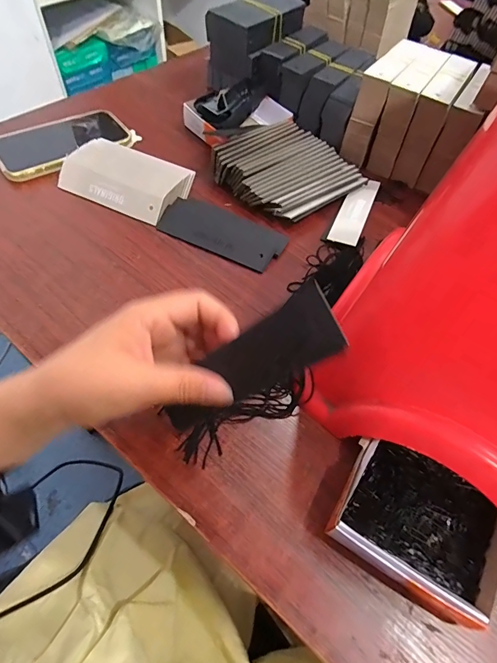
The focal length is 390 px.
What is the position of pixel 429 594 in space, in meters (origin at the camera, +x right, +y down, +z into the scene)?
(0.107, 0.155, 0.229)

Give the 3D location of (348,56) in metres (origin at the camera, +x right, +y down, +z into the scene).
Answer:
(0.134, -0.368, 0.519)

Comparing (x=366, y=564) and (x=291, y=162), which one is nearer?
(x=366, y=564)

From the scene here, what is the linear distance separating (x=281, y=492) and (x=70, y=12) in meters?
1.532

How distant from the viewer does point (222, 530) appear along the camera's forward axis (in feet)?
0.865

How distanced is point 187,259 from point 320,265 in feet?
0.447

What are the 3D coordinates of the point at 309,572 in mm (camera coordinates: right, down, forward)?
(40, 157, 252)

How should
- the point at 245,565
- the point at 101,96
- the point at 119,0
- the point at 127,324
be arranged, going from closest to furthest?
the point at 127,324 < the point at 245,565 < the point at 101,96 < the point at 119,0

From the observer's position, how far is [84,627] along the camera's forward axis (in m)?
0.336

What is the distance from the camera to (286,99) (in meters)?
0.512

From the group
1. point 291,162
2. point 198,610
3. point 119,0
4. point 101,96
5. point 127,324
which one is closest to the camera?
point 127,324

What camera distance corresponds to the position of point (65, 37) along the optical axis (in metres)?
1.208

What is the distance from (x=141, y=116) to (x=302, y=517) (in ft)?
1.734

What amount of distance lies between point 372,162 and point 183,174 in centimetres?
24.3

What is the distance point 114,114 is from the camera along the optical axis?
50.4 cm

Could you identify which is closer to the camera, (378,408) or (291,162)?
(378,408)

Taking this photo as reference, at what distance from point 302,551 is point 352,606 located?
1.65 inches

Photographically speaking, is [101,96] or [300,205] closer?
[300,205]

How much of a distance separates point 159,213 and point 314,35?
378 mm

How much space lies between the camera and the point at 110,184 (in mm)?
419

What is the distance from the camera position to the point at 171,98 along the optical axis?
0.570 metres

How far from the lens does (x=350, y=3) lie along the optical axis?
618mm

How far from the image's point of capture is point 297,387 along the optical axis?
311 millimetres
